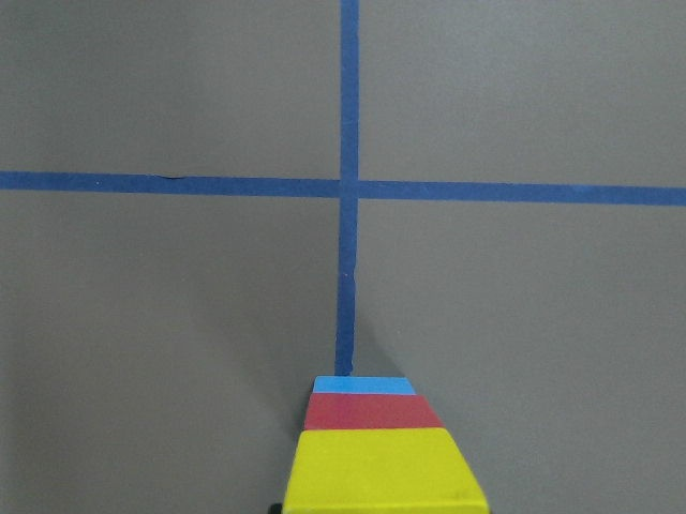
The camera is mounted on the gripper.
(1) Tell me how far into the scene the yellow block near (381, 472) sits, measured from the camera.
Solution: I'd say 149 millimetres.
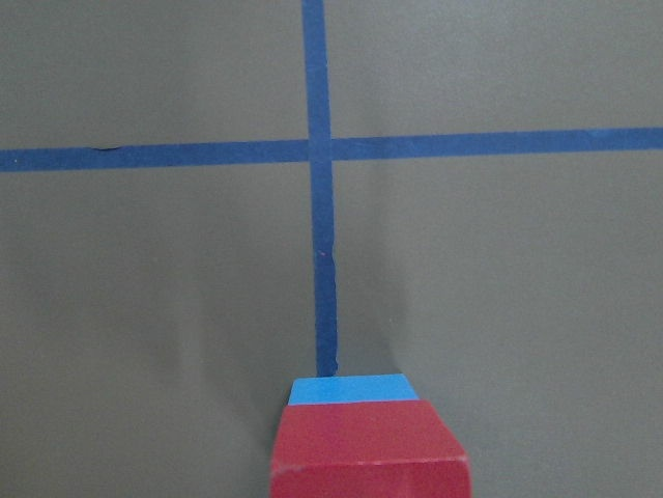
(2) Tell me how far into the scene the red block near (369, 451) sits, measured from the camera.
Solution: I'd say 130 millimetres.
